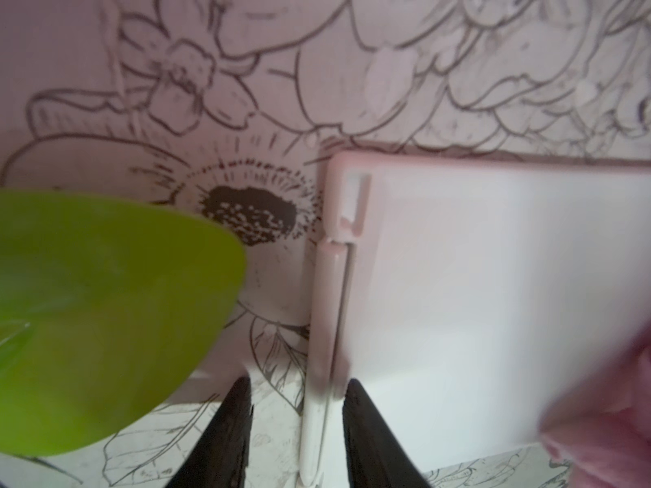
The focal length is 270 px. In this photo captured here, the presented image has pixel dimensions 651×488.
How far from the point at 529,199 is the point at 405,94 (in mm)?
51

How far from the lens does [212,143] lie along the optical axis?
5.8cm

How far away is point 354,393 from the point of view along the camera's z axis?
0.294ft

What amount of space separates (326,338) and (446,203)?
52mm

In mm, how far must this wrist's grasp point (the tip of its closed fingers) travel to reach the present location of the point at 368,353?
27

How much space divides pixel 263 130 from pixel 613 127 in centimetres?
9.8

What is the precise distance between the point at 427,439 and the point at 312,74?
15.4cm

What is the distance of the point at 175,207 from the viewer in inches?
2.42

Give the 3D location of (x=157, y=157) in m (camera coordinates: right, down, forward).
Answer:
(-0.037, -0.018, 0.056)

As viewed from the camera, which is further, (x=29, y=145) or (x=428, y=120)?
(x=428, y=120)

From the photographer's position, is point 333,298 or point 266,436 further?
point 266,436

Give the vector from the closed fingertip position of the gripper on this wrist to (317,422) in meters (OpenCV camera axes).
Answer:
(0.006, 0.016, 0.012)

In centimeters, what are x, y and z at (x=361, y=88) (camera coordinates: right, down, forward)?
(0.8, -3.3, 6.2)

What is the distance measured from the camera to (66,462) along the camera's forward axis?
0.090 m

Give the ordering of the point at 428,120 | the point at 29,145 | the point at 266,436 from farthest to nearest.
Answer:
the point at 266,436
the point at 428,120
the point at 29,145

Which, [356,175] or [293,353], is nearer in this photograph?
[356,175]

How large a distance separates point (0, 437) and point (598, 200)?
0.188 metres

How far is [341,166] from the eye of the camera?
0.218 ft

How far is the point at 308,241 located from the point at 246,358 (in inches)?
1.75

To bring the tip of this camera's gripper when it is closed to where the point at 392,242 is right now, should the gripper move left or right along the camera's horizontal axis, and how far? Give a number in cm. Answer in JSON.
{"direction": "right", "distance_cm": 2.8}

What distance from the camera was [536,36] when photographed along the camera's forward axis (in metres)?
0.067

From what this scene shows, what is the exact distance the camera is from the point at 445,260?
0.294 feet

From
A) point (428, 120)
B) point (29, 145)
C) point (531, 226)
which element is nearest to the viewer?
point (29, 145)

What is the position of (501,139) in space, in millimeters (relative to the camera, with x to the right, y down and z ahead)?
(46, -26, 77)

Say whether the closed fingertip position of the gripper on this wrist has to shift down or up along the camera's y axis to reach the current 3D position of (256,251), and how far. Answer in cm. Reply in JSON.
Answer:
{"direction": "up", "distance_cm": 4.7}

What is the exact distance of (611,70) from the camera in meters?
0.077

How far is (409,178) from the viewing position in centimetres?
7.3
